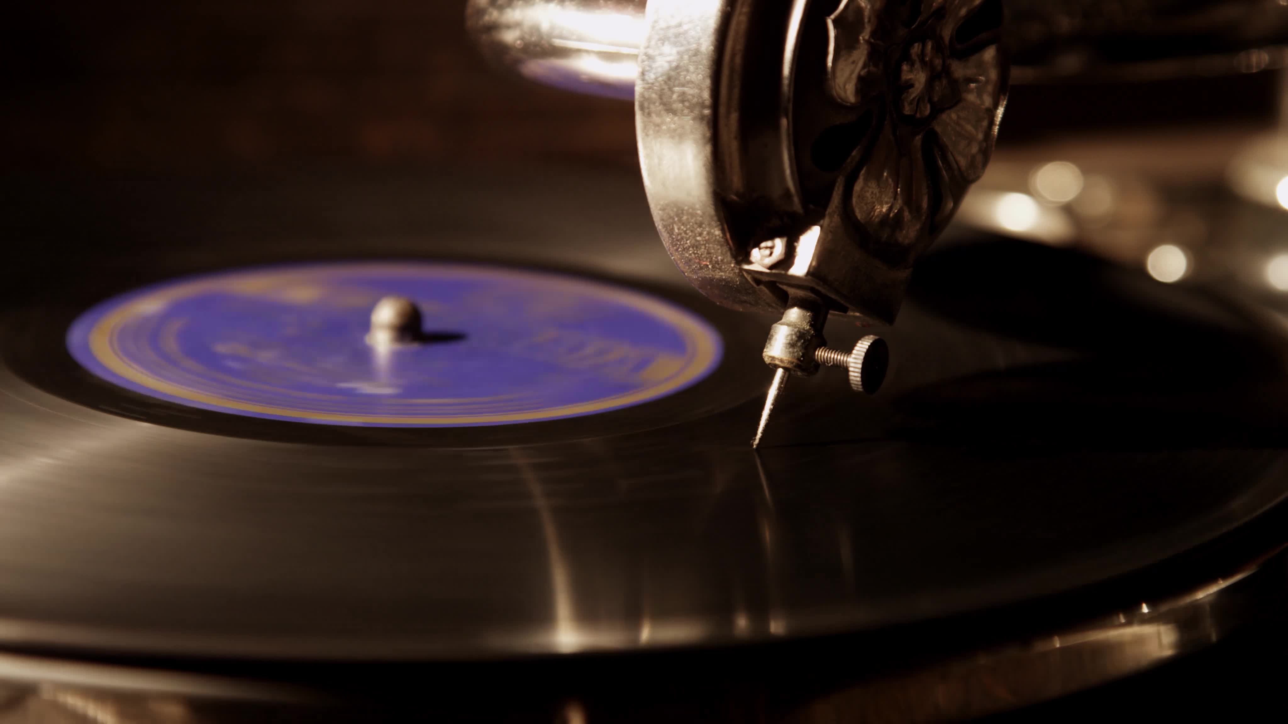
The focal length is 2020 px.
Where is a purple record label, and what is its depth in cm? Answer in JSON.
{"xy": [397, 385], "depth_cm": 25.2}
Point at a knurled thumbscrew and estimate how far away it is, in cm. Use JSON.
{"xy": [812, 354], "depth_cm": 21.2}
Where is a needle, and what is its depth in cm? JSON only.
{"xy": [770, 403], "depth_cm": 22.2}
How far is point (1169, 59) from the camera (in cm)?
30.8
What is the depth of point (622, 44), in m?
0.225
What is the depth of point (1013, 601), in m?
0.186
